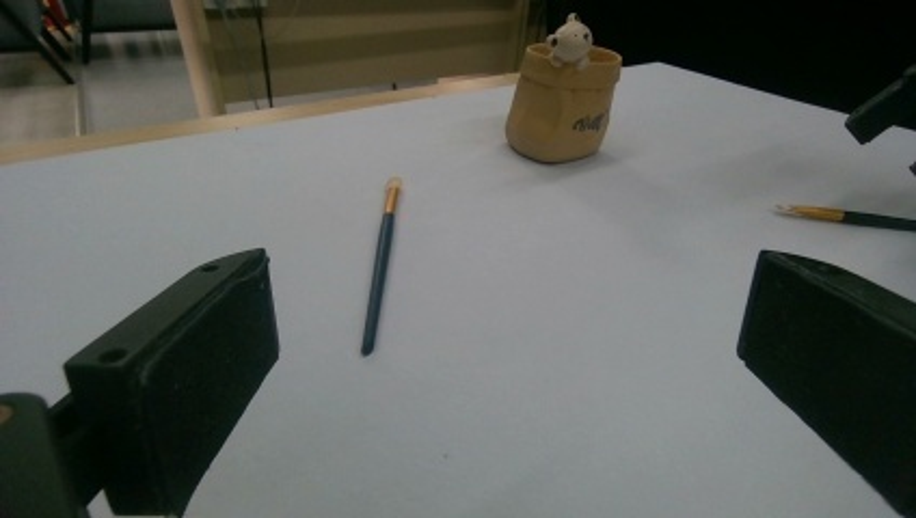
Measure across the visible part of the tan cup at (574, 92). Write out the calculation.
Actual size ≈ 7.2 cm
Edge pixels: (520, 77), (610, 102)
Size in the image = sqrt((610 - 520)^2 + (102 - 77)^2) = 93 px
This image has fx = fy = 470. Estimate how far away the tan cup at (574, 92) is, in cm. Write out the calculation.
Distance = focal length * actual size / size in the image = 470 * 7.2 / 93 = 36.4 cm
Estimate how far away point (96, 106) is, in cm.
233.8
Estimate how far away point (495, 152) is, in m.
0.39
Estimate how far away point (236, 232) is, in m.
0.27
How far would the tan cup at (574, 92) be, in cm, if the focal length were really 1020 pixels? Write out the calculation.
Distance = focal length * actual size / size in the image = 1020 * 7.2 / 93 = 79.0 cm
